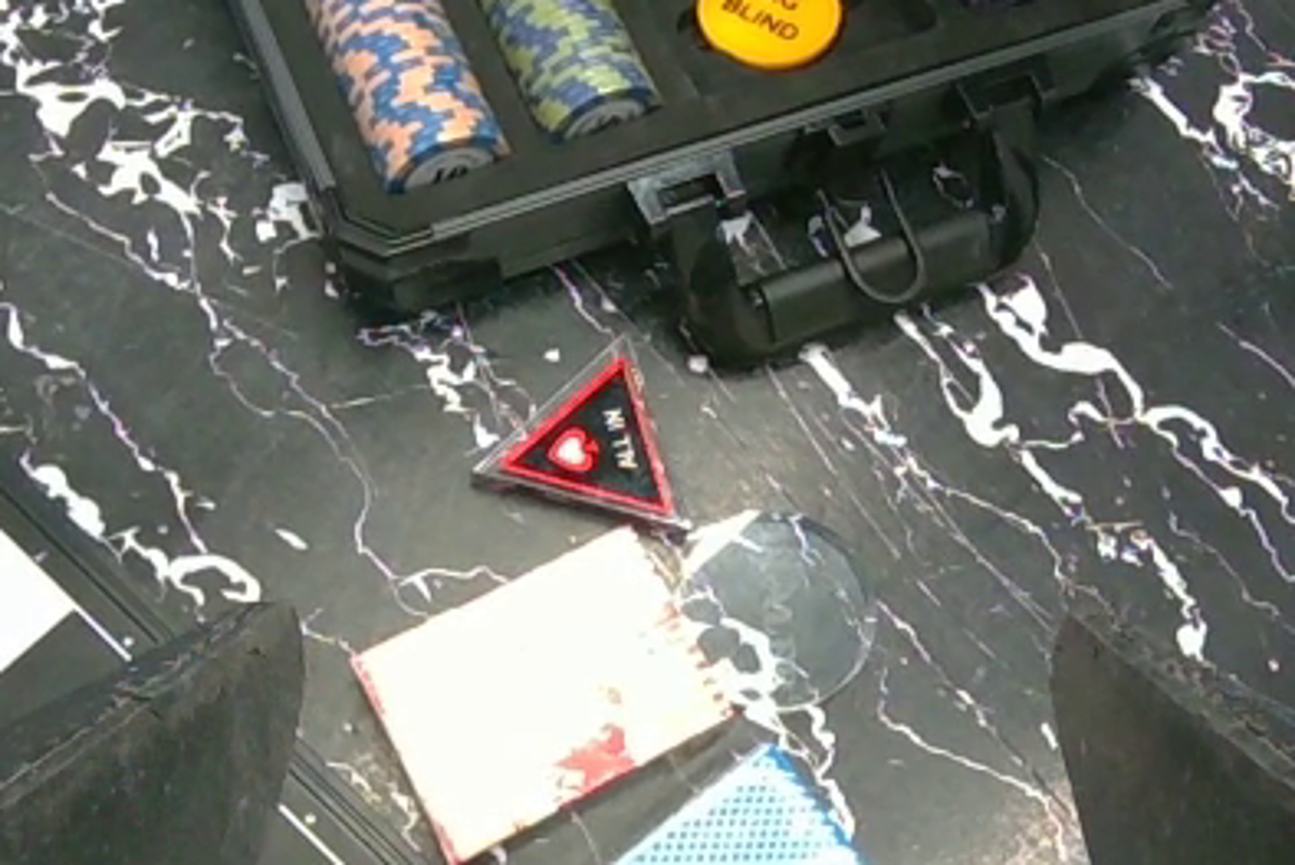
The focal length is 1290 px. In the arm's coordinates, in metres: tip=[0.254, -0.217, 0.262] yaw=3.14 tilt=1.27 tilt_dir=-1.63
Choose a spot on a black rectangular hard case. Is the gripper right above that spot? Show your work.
Black rectangular hard case: pixel (925, 74)
Spot straight below the gripper: (536, 860)
Error right in the picture ≈ 0.111 m
Error up in the picture ≈ 0.247 m
Picture right, in the arm's axes = (cos(yaw), sin(yaw)) = (cos(3.14), sin(3.14)) = (-1.000, 0.002)
Picture up, in the arm's axes = (-sin(yaw), cos(yaw)) = (-0.002, -1.000)
Move = error right × picture right + error up × picture up = 0.111 × (-1.000, 0.002) + 0.247 × (-0.002, -1.000) = (-0.111, -0.247) m
New position = tip + move = (0.254, -0.217) + (-0.111, -0.247) = (0.143, -0.464) m
Length of the move = √((-0.111)² + (-0.247)²) = 0.271 m
Lined up (within 0.02 m)? 0.271 ≥ 0.02, so no
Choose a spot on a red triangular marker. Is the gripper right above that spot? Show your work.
Red triangular marker: pixel (589, 452)
Spot straight below the gripper: (536, 860)
Error right in the picture ≈ 0.010 m
Error up in the picture ≈ 0.125 m
Picture right, in the arm's axes = (cos(yaw), sin(yaw)) = (cos(3.14), sin(3.14)) = (-1.000, 0.002)
Picture up, in the arm's axes = (-sin(yaw), cos(yaw)) = (-0.002, -1.000)
Move = error right × picture right + error up × picture up = 0.010 × (-1.000, 0.002) + 0.125 × (-0.002, -1.000) = (-0.010, -0.125) m
New position = tip + move = (0.254, -0.217) + (-0.010, -0.125) = (0.244, -0.342) m
Length of the move = √((-0.010)² + (-0.125)²) = 0.125 m
Lined up (within 0.02 m)? 0.125 ≥ 0.02, so no
